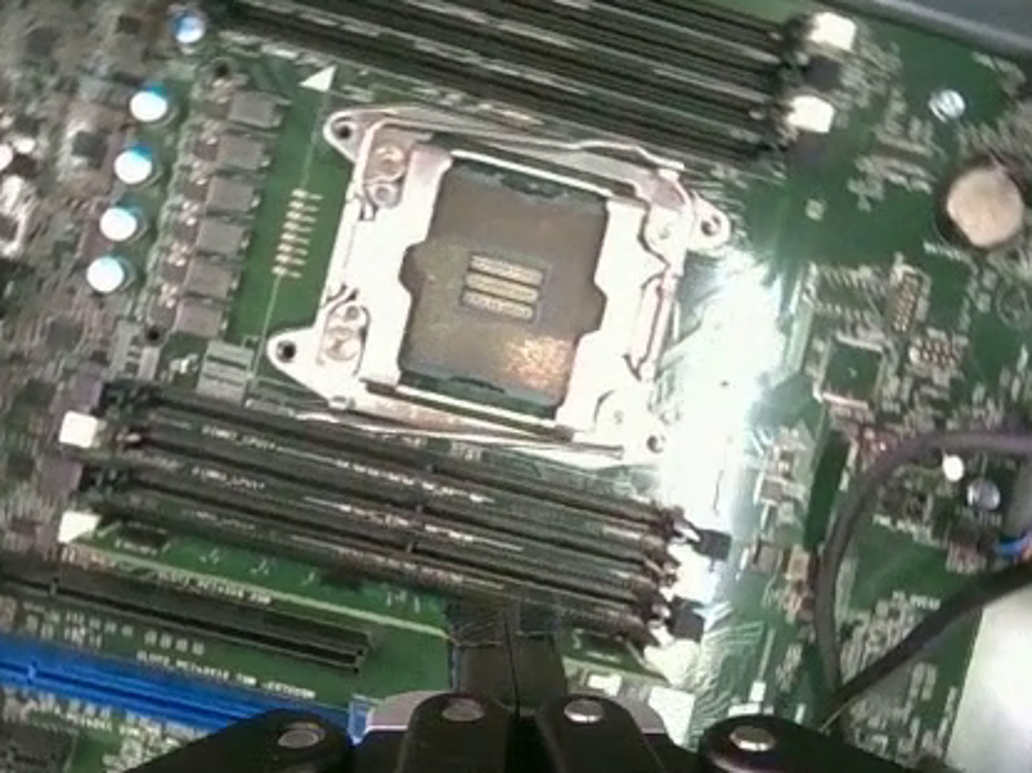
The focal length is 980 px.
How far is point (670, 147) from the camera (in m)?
0.24
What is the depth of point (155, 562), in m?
0.24
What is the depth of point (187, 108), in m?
0.24
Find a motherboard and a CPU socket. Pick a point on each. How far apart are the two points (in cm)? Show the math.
Motherboard: pixel (391, 254), depth ≈ 23.6 cm
CPU socket: pixel (506, 267), depth ≈ 24.3 cm
Offset across the image ≈ 2.8 cm
Depth offset = 24.3 - 23.6 = 0.7 cm
Straight-line distance = √(offset across the image² + depth offset²) = √(2.8² + 0.7²) = 2.9 cm
